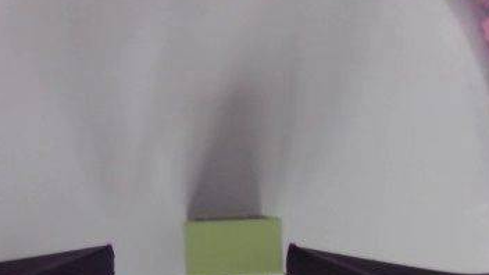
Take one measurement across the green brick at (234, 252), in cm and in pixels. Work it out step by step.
True span ~ 3.1 cm
Opposite edges: (185, 255), (281, 251)
Apparent span = sqrt((281 - 185)**2 + (255 - 251)**2) = 96 px
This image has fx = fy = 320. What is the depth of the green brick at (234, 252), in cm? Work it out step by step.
Distance from the camera = focal length * true span / apparent span = 320 * 3.1 / 96 = 10.3 cm
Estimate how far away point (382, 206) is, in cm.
13.3
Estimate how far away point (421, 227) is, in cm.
13.2
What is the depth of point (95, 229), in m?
0.13
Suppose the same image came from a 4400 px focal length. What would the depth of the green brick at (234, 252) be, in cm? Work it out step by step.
Distance from the camera = focal length * true span / apparent span = 4400 * 3.1 / 96 = 142.1 cm
